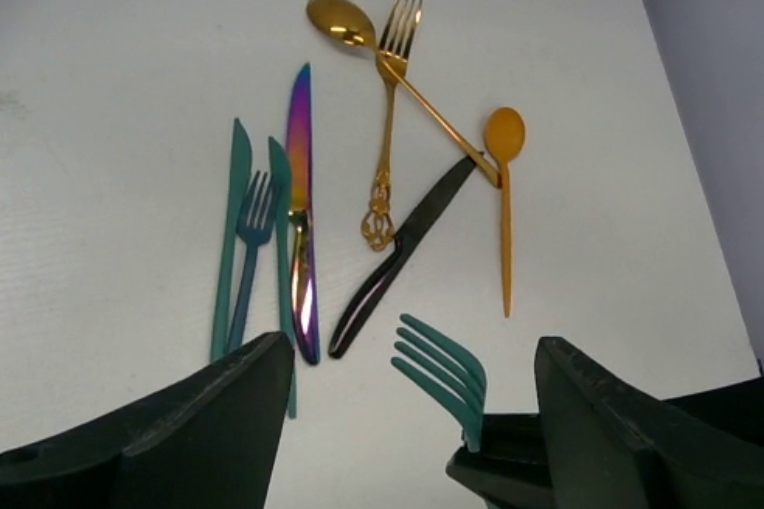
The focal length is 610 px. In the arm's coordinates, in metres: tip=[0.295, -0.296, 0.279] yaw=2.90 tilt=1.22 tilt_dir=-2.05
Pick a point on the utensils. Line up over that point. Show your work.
Utensils: pixel (302, 207)
Going straight down, the gripper lands at: (192, 400)
Error right in the image ≈ 0.055 m
Error up in the image ≈ 0.131 m
Image right, in the arm's axes = (cos(yaw), sin(yaw)) = (cos(2.90), sin(2.90)) = (-0.971, 0.239)
Image up, in the arm's axes = (-sin(yaw), cos(yaw)) = (-0.239, -0.971)
Move = error right × image right + error up × image up = 0.055 × (-0.971, 0.239) + 0.131 × (-0.239, -0.971) = (-0.085, -0.114) m
Goal = tip + move = (0.295, -0.296) + (-0.085, -0.114) = (0.210, -0.410) m
Distance to move = √((-0.085)² + (-0.114)²) = 0.142 m
Lined up before moving (within 0.02 m)? 0.142 ≥ 0.02, so no
